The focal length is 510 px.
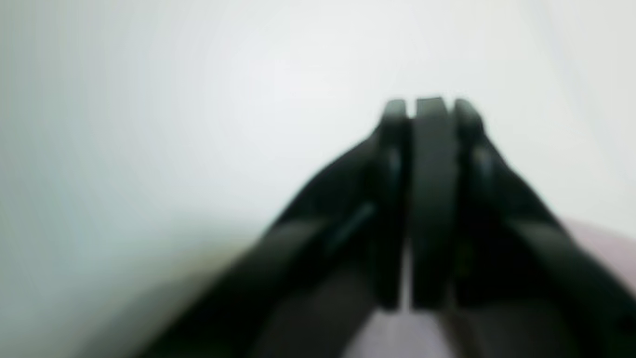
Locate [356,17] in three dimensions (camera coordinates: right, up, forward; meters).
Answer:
(0.020, 0.080, 0.248)

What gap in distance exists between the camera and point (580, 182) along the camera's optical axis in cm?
27.6

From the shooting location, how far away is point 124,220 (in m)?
0.219

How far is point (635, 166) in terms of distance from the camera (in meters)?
0.288

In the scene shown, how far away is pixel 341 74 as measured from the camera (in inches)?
9.62

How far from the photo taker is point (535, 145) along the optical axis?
0.269m

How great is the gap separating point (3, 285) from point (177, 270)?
0.057 m

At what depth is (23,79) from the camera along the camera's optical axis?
21.5cm

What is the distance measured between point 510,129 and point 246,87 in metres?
0.141

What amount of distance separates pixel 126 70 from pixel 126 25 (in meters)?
0.019

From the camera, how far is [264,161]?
233mm

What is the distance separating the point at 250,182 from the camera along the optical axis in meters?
0.231

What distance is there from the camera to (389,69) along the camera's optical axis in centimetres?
25.0

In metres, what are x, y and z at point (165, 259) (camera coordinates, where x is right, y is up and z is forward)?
(-0.059, -0.032, 0.221)

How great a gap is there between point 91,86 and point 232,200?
70 millimetres

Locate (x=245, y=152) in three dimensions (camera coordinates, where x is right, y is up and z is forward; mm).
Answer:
(-30, 12, 231)

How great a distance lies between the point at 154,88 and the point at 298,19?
2.78 inches

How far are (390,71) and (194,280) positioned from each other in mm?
131
